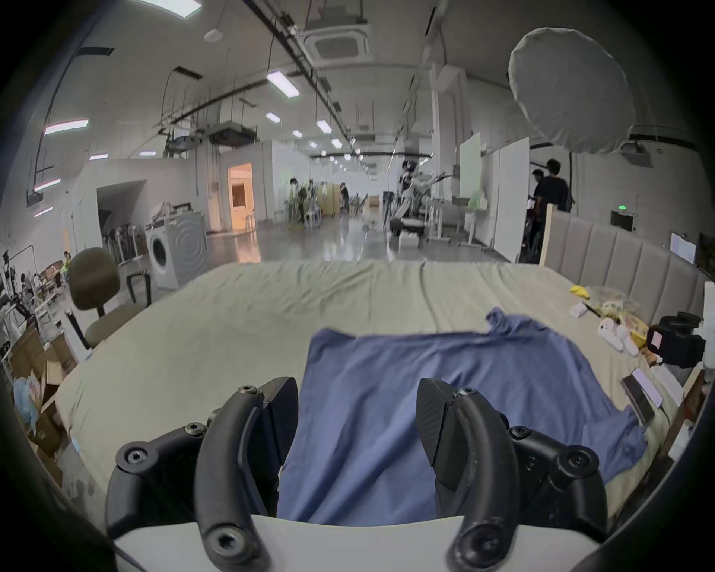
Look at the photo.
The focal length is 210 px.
Prompt: camera to point <214, 238> longer than camera to point <302, 172>?
A: No
B: Yes
Response: A

Prompt: camera to point <492, 187> longer than camera to point <311, 158>?
A: Yes
B: No
Response: B

Prompt: camera to point <449, 318> longer than camera to point <362, 148>?
A: Yes
B: No
Response: B

Prompt: Please compute the straight-line distance between point <492, 187> and point <214, 238>.
A: 22.8 metres
B: 12.8 metres
C: 7.2 metres
D: 4.0 metres
Response: C

Prompt: Could you tell me how far apart point <380, 444> and point <311, 158> really are?
A: 8.1 metres
B: 5.1 metres
Response: A

Prompt: Based on this photo, what's the distance between point <302, 172> and point <449, 318>?
A: 3.9 metres
B: 7.8 metres
C: 31.8 metres
D: 15.7 metres
Response: B

